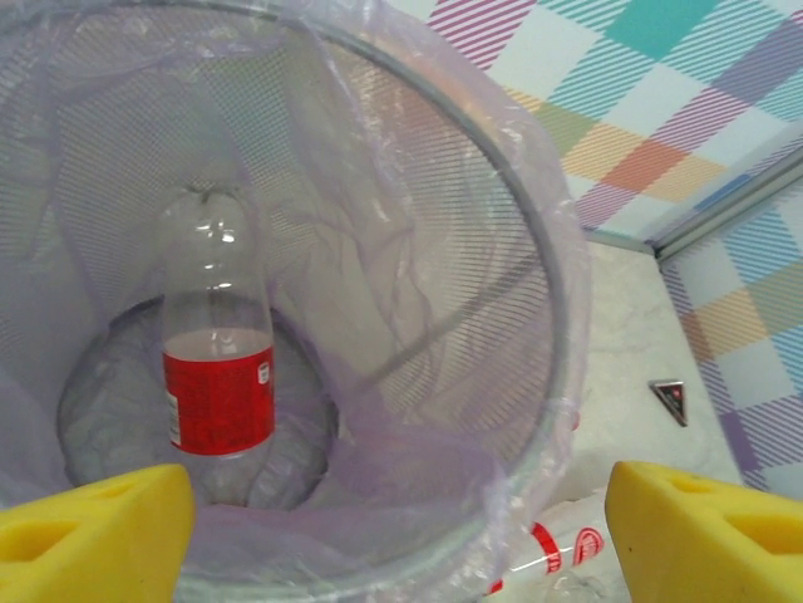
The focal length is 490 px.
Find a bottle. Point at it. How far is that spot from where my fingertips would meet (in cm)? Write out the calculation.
Where the fingertips would meet: pixel (398, 489), depth ≈ 9.3 cm
Bottle: pixel (216, 313), depth ≈ 30.4 cm
Forward = object depth - fingertip depth = 30.4 - 9.3 = 21.1 cm
Right of the fingertips ≈ -11.1 cm
Down from the fingertips ≈ -2.9 cm
Total distance = √(forward² + right² + down²) = √(21.1² + (-11.1)² + (-2.9)²) = 24.0 cm
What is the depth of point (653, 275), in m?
0.803
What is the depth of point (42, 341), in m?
0.288
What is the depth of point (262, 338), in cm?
31.9
